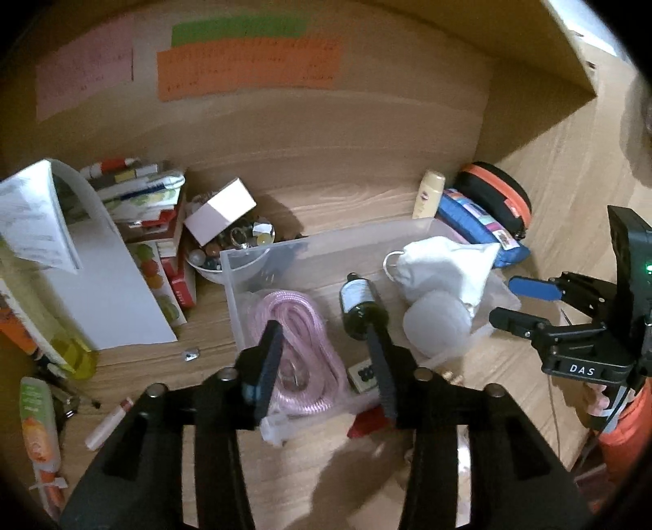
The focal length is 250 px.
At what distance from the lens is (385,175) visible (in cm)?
37.1

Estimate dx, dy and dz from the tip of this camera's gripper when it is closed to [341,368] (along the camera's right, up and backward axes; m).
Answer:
(0.013, -0.049, -0.059)

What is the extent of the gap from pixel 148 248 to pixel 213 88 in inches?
7.02

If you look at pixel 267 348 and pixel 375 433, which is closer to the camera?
pixel 267 348

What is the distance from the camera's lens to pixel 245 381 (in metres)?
0.076

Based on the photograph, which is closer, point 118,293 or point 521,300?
point 118,293

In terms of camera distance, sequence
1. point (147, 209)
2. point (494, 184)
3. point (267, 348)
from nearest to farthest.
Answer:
point (267, 348) → point (147, 209) → point (494, 184)

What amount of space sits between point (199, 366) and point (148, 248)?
12.0 cm

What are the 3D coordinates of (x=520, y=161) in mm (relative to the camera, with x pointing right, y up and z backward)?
(342, 182, -313)

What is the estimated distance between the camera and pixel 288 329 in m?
0.212

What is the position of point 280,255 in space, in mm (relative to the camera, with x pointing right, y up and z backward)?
(-44, 9, -240)

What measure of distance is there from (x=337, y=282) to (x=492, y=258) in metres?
0.180

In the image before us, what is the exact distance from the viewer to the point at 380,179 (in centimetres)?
37.2

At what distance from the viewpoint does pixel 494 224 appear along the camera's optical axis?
329 millimetres

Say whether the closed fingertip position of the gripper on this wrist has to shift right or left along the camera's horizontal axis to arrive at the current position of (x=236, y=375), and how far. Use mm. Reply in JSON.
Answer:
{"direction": "left", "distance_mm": 31}

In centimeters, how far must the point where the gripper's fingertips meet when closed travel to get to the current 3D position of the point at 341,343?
12.1

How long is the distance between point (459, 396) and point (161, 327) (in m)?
0.249

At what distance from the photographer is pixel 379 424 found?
15.7 centimetres

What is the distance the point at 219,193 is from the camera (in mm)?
220

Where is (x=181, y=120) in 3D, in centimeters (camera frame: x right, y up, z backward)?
(-15.6, 15.7, -20.6)

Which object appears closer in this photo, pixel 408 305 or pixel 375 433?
pixel 375 433

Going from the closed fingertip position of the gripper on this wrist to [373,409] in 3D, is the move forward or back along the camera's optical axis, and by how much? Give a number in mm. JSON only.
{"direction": "forward", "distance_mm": 46}

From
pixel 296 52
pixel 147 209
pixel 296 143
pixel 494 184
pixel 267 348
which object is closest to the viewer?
pixel 267 348

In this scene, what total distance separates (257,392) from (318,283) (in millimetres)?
221

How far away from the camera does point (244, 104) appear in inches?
8.94

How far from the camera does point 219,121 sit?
228 millimetres

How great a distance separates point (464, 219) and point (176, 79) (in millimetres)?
432
